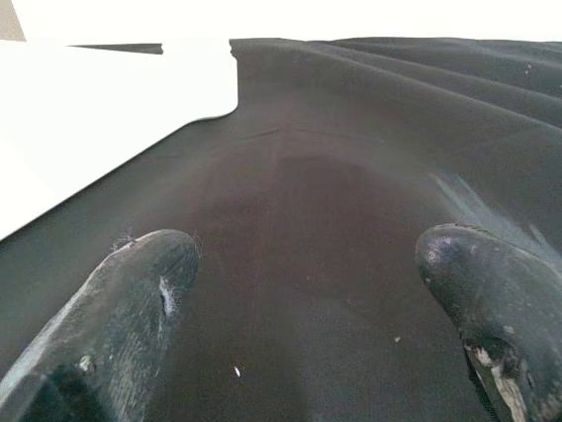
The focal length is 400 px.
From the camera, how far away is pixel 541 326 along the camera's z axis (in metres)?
0.061

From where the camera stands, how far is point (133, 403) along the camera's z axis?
0.066 m

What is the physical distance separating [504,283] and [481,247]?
0.039 feet

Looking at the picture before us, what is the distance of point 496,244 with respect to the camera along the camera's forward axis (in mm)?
80

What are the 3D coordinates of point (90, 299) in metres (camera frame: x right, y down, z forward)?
(-0.031, 0.014, 0.065)

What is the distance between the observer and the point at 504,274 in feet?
0.233

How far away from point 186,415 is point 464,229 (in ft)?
0.251

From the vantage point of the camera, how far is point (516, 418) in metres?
0.064

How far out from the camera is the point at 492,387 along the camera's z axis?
71mm

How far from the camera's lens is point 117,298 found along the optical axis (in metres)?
0.067

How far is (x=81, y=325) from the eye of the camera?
61mm

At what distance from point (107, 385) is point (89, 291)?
0.052ft

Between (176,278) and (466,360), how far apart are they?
74mm

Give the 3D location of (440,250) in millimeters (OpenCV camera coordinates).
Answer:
(35, 9, 89)

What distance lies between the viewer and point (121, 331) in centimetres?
6.4

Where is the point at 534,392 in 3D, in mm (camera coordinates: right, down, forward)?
(38, 27, 60)
